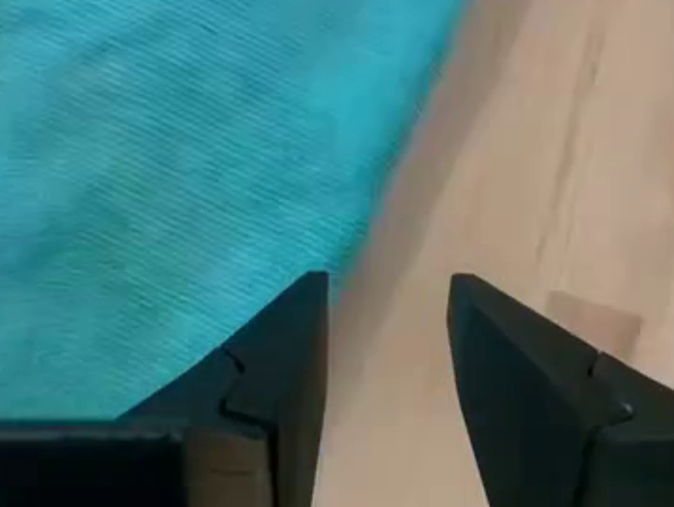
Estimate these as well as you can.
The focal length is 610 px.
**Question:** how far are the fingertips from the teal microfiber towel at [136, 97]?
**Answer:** Around 10.0 cm, I'd say.

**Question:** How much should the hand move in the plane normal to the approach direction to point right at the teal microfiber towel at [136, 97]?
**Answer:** You'd move 6.7 cm left and 2.4 cm up.

